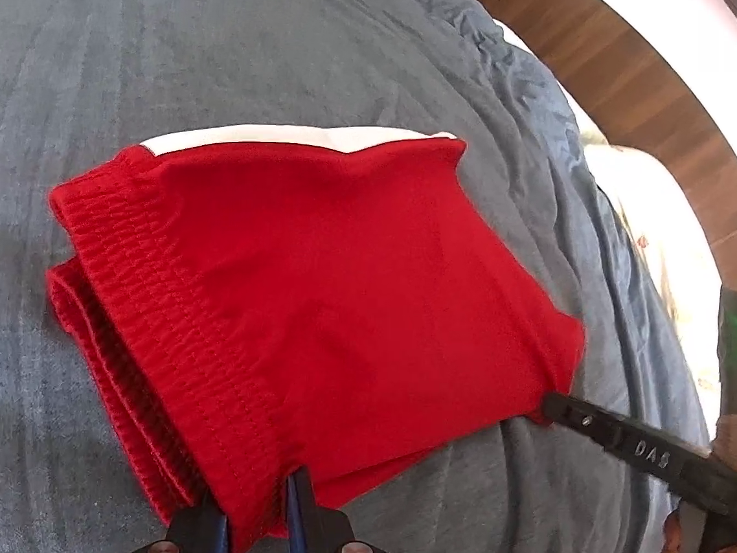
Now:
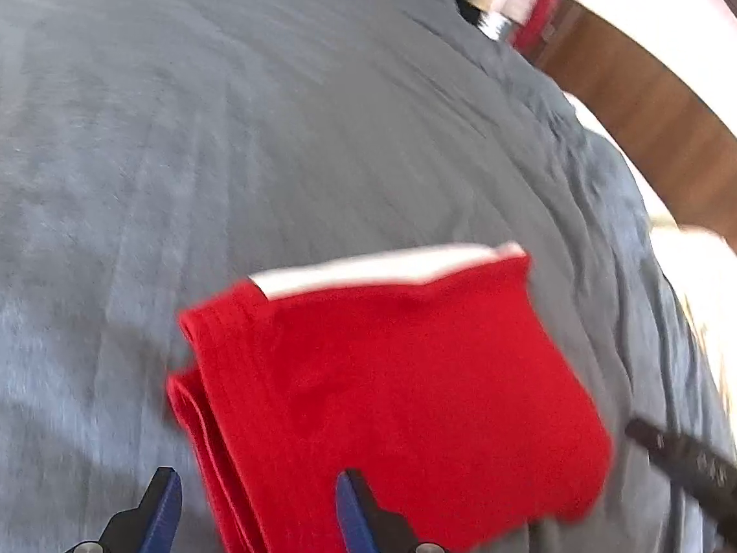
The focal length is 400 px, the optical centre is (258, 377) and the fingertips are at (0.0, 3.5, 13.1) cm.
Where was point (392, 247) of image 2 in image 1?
[309, 125]
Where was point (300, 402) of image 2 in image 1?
[213, 284]
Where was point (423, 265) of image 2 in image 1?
[345, 138]
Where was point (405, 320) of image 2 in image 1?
[329, 196]
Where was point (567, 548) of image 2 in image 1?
[541, 449]
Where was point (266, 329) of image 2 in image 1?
[160, 196]
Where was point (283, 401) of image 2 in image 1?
[192, 282]
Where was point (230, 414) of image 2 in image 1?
[124, 302]
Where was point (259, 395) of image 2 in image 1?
[160, 275]
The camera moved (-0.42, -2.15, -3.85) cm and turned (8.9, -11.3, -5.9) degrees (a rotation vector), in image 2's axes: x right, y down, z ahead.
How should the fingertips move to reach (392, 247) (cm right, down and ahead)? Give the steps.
In image 1: (309, 125)
Lens distortion: too large to triangulate
Estimated depth: about 25.7 cm
Right of the camera: about 9.3 cm
Down from the camera: about -9.0 cm
From the fingertips = (right, down, depth) - fingertips = (9.3, -9.0, 25.7) - (0.0, 3.5, 13.1) = (9.3, -12.5, 12.6) cm
Would closing now pinch that exact spot? no
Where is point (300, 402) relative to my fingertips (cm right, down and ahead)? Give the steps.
In image 1: (213, 284)
Lens distortion: small
Without the rotation = (213, 284) rotated by (-8.9, 11.3, 5.9) degrees = (299, 348)
Parallax in y = 348 - 402 = -54 px
Pixels from centre = 348 - 377 = -29 px
Depth = (focal length * move down - pixels from centre * move ahead) / parallax = (400 * (-2.15) - (-29) * (-3.85)) / (-54) = (-860 - 111.65) / (-54) = -971.65 / (-54) = 18.0 cm
Right of the camera = (x - centre x) * depth / focal length = (300 - 258) * 18.0 / 400 = 1.9 cm
Down from the camera = (y - centre y) * depth / focal length = (402 - 377) * 18.0 / 400 = 1.1 cm
From the fingertips = (right, down, depth) - fingertips = (1.9, 1.1, 18.0) - (0.0, 3.5, 13.1) = (1.9, -2.4, 4.9) cm
Would closing now pinch that exact spot? no
